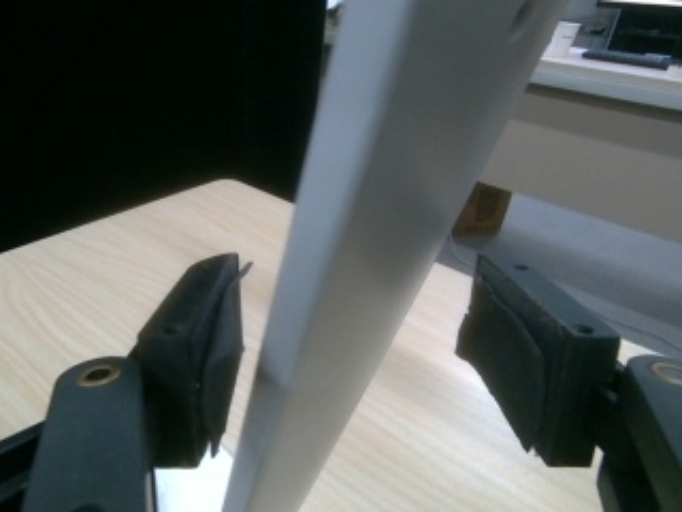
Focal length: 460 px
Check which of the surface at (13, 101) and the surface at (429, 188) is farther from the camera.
the surface at (13, 101)
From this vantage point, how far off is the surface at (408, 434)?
about 0.330 meters
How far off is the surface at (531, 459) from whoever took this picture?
about 0.323 meters
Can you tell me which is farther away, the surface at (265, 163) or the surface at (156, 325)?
the surface at (265, 163)
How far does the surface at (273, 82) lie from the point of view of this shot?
about 1.191 meters
